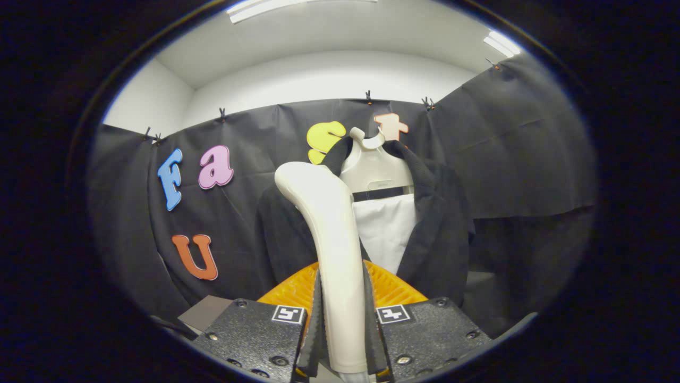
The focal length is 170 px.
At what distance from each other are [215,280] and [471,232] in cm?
102.8

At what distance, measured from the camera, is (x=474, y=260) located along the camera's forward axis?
2.271 feet

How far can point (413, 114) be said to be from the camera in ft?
2.92

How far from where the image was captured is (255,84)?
0.74m

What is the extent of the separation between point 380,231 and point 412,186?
4.16 inches

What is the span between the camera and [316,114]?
74.2 cm

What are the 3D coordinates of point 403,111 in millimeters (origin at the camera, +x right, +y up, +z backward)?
(354, 566, -878)

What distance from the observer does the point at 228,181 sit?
61.7cm

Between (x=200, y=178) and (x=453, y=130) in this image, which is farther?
(x=453, y=130)

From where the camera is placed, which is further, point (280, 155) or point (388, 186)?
point (280, 155)

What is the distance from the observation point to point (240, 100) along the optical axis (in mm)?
700

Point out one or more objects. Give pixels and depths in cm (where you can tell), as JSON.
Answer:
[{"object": "hanger", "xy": [374, 167]}, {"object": "jacket", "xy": [440, 229], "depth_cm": 24.6}, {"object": "steamer handle", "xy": [331, 250]}, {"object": "small box", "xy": [207, 310]}]

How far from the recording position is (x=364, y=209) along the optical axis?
249mm

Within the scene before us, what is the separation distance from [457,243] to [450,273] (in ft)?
0.22

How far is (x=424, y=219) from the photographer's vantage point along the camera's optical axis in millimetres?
242

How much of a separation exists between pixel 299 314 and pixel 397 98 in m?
1.16

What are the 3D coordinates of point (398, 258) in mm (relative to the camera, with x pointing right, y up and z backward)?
(82, -112, -235)

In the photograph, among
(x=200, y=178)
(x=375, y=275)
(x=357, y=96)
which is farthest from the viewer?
(x=357, y=96)
